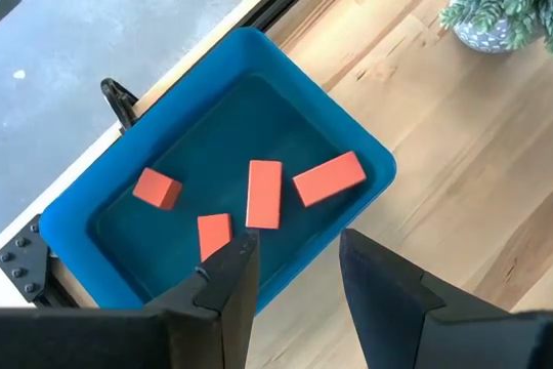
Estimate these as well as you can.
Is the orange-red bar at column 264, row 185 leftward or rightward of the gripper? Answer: left
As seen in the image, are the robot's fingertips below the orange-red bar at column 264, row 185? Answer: yes
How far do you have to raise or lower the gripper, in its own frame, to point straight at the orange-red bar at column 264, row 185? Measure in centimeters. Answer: 4.5 cm down
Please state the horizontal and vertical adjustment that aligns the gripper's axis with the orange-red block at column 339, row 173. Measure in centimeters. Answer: 4.8 cm right, 3.6 cm down
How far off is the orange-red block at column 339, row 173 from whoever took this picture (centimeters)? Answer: ~30.1 cm
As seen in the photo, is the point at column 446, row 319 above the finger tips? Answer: no
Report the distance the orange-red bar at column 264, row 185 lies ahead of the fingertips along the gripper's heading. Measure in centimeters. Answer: ~18.8 cm
